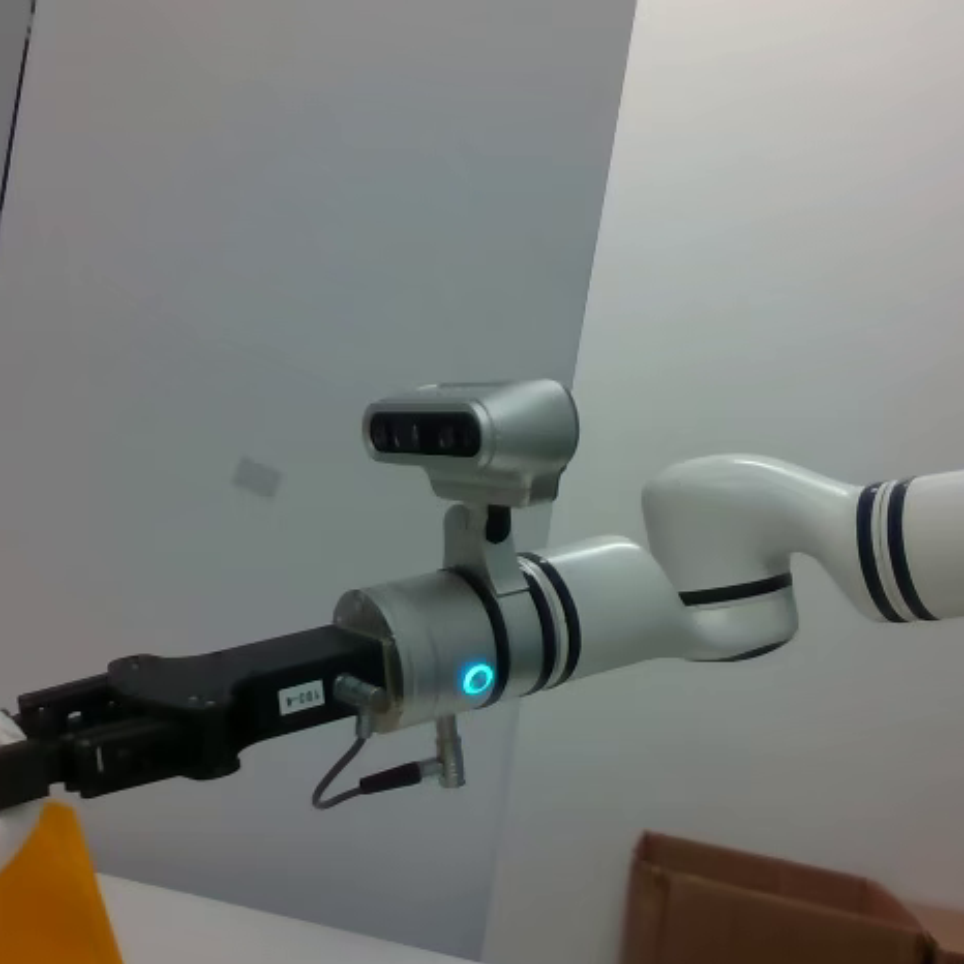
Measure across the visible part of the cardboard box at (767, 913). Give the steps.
Physical size: about 57.0 cm
Opposite edges: (627, 913), (909, 913)
Size in the image = 909 - 627 = 282 px
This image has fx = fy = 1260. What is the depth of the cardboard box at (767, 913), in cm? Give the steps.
Distance = focal length * physical size / size in the image = 1260 * 57.0 / 282 = 254.7 cm
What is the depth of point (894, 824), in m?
2.579
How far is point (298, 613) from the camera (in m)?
0.853
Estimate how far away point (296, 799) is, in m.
0.848
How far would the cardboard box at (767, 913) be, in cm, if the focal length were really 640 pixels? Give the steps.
Distance = focal length * physical size / size in the image = 640 * 57.0 / 282 = 129.4 cm
